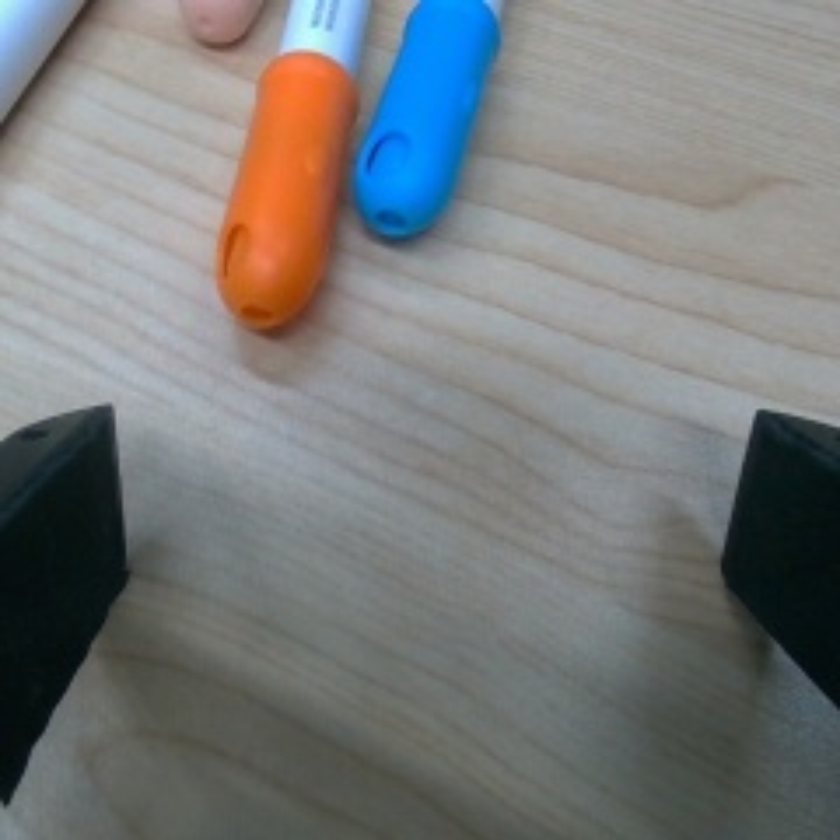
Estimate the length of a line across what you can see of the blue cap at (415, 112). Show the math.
Real span: about 1.5 cm
Opposite edges: (383, 102), (470, 131)
Apparent span = sqrt((470 - 383)^2 + (131 - 102)^2) = 92 px
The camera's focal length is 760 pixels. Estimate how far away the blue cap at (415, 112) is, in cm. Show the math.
Distance from the camera = focal length * real span / apparent span = 760 * 1.5 / 92 = 12.4 cm
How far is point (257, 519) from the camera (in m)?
0.106
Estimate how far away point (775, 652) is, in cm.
9.7
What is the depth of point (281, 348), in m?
0.118
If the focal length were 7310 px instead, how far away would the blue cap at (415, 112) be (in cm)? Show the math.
Distance from the camera = focal length * real span / apparent span = 7310 * 1.5 / 92 = 119.2 cm
